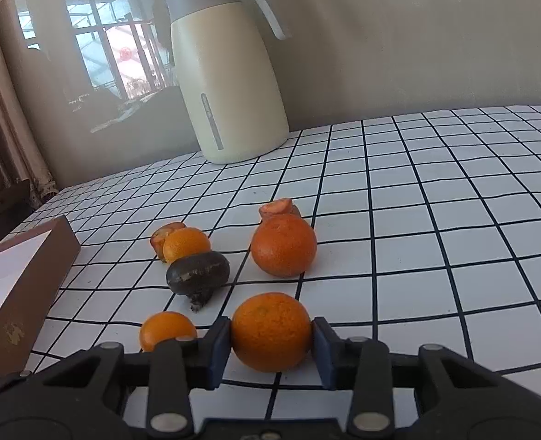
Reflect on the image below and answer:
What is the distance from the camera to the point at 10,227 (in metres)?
0.63

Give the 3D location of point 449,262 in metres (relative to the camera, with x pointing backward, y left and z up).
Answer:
(-0.191, -0.111, -0.025)

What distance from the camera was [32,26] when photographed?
21.36 inches

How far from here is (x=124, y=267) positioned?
0.29 meters

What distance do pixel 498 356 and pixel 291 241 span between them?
134 millimetres

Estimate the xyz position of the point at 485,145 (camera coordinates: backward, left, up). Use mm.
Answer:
(-320, -236, 85)

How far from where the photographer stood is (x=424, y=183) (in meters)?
0.28

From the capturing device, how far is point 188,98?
1.453 ft

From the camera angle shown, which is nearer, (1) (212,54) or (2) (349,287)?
(2) (349,287)

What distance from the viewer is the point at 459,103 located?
1.524 feet

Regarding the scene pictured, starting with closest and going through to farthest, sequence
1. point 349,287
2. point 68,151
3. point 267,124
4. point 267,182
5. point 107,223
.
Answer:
point 349,287 → point 267,182 → point 107,223 → point 267,124 → point 68,151

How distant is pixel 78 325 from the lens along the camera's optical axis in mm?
235

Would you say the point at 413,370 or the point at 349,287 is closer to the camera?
the point at 413,370

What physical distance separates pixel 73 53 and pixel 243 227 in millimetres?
586

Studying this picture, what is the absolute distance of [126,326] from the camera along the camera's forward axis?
22.1cm

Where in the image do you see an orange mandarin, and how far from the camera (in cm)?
(272, 331), 12.0 cm

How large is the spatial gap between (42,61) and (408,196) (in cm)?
77.7

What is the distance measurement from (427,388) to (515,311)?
4.49 inches
